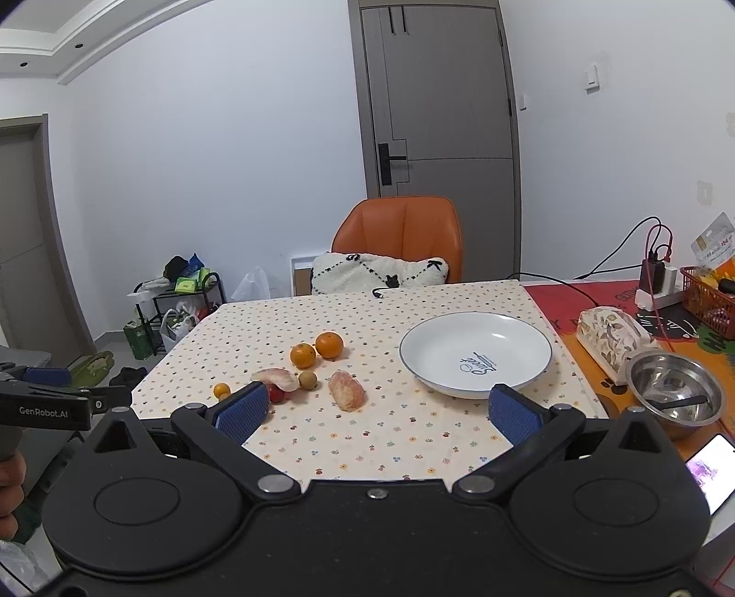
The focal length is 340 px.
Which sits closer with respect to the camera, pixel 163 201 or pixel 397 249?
pixel 397 249

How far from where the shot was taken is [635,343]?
1.180 feet

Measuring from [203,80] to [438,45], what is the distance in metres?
1.442

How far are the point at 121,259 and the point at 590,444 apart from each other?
2840 millimetres

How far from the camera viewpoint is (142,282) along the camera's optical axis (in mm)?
2123

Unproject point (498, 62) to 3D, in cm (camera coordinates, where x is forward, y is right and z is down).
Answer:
(153.9, 70.3, -140.4)

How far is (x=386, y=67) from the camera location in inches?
62.61

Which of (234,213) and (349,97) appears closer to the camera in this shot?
(349,97)

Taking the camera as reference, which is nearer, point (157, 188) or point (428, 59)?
point (428, 59)

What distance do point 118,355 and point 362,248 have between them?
7.485 feet

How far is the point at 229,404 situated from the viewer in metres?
0.102

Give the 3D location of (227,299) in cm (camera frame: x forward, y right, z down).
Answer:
(216.0, -100.7, -2.7)

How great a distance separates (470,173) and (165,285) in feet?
6.653

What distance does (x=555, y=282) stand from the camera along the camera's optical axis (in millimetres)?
731

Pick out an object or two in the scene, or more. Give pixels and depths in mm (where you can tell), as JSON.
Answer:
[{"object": "steel bowl", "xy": [673, 391]}, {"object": "patterned tissue box", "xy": [608, 337], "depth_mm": 401}, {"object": "red basket", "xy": [709, 299]}, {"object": "empty white plate", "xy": [475, 352], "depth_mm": 497}, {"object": "phone", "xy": [709, 473]}]

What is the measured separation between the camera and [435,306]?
682 mm

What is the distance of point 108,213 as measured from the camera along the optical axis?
192.3 cm

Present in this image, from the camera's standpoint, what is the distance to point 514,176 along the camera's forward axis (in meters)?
1.809
